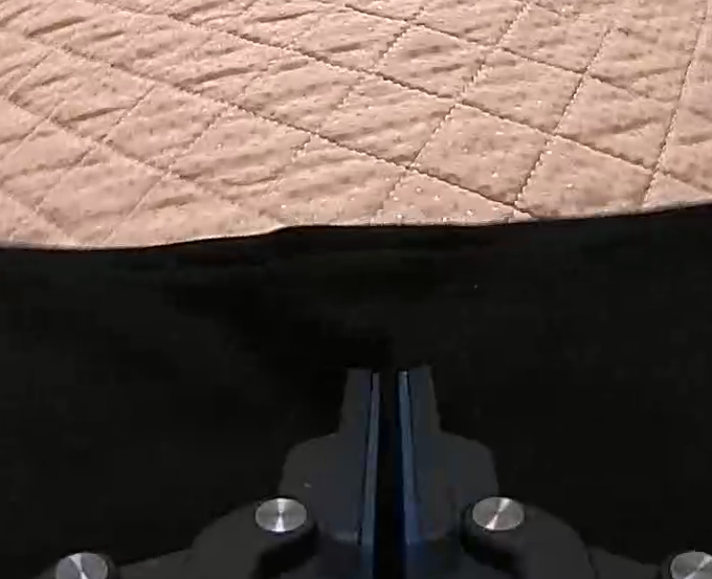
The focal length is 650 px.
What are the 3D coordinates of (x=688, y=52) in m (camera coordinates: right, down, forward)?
(0.115, -0.080, 0.191)

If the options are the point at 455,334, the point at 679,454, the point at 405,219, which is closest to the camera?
the point at 679,454

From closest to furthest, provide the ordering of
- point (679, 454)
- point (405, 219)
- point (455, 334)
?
point (679, 454), point (455, 334), point (405, 219)

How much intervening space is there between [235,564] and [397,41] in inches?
7.06

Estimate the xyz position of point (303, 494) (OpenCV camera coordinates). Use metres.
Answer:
(-0.008, 0.029, 0.088)

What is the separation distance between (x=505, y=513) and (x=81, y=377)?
110mm

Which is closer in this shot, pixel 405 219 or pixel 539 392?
pixel 539 392

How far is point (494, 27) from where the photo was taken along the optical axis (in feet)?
0.67

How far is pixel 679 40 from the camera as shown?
0.20 m

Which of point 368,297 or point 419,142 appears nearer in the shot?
point 368,297

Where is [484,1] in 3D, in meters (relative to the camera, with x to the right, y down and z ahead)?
(0.046, -0.104, 0.213)

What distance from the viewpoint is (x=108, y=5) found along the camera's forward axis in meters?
0.24

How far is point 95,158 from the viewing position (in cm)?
19.0

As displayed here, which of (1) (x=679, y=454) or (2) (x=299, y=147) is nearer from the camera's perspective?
(1) (x=679, y=454)

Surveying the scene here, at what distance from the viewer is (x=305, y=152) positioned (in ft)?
0.60

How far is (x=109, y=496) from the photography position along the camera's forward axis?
13.1cm

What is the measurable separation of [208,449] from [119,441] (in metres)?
0.02

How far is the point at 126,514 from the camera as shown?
0.421 ft

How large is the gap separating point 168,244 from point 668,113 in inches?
6.04

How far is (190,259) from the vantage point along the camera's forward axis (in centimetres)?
16.4

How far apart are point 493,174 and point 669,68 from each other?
3.16 inches

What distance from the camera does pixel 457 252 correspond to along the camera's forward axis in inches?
6.11
